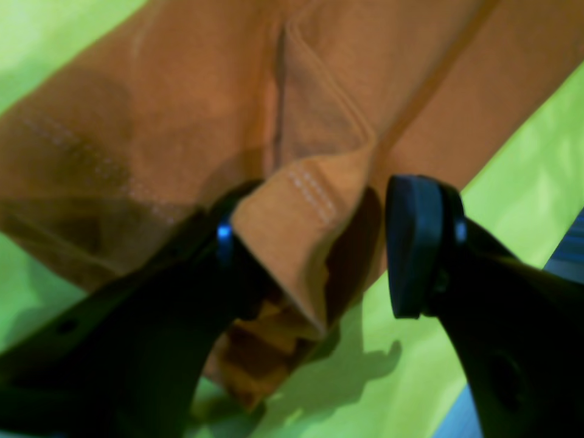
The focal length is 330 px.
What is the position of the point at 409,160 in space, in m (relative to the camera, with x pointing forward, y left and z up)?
(0.143, -0.053, 0.026)

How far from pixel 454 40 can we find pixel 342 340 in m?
0.143

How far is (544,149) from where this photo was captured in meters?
0.175

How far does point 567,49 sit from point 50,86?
0.781 ft

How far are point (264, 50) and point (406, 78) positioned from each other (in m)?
0.060

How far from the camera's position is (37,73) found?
99mm

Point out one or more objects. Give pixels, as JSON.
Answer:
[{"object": "T-shirt", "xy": [298, 201]}]

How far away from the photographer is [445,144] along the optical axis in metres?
0.149

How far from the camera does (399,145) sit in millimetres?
141

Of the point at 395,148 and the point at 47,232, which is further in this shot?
the point at 395,148

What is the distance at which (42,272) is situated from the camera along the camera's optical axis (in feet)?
0.324

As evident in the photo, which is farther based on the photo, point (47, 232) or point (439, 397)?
point (439, 397)

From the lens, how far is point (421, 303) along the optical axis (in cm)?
9.1

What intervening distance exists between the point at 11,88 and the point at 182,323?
78mm

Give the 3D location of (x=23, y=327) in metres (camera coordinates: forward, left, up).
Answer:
(0.099, 0.072, -0.030)

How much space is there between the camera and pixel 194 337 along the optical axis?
85 millimetres

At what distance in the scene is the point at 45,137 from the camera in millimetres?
98
